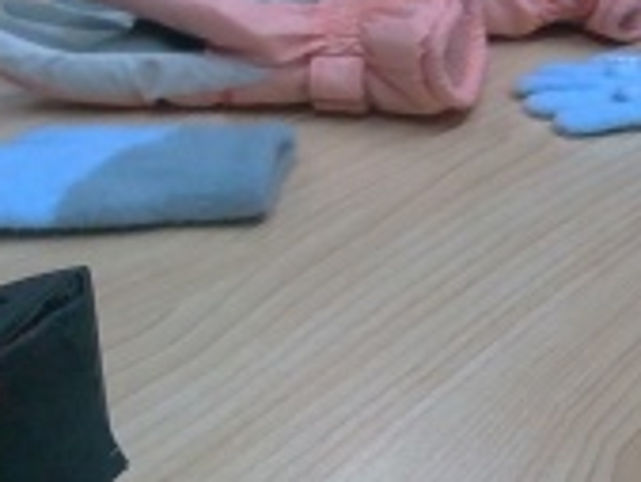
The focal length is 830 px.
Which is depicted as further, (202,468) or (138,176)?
(138,176)

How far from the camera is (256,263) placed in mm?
250

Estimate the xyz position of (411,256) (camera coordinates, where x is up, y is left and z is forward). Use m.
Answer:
(-0.005, -0.028, 0.249)

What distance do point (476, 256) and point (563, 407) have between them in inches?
2.74

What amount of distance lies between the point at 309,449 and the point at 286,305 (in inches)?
2.23

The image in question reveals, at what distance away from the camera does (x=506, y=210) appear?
27.1 centimetres

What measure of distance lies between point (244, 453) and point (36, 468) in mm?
107

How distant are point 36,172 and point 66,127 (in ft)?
0.17

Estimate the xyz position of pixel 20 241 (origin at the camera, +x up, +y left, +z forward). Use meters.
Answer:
(0.000, 0.092, 0.269)

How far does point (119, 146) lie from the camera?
0.30 m

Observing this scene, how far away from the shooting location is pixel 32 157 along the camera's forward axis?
0.989 feet

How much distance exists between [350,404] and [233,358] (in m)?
0.04

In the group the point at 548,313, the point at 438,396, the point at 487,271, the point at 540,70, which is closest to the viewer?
the point at 438,396

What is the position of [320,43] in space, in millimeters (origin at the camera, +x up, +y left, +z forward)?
(77, -1, 330)

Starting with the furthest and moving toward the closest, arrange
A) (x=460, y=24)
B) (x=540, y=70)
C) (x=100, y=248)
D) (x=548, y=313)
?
1. (x=540, y=70)
2. (x=460, y=24)
3. (x=100, y=248)
4. (x=548, y=313)

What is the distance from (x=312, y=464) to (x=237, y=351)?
46 mm

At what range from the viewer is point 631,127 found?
1.052 ft

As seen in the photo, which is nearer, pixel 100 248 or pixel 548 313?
pixel 548 313

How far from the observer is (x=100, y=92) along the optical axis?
0.35 metres

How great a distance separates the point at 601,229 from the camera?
0.26 metres

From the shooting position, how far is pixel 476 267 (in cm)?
24.2

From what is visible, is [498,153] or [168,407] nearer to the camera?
[168,407]

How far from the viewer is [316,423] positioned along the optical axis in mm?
189
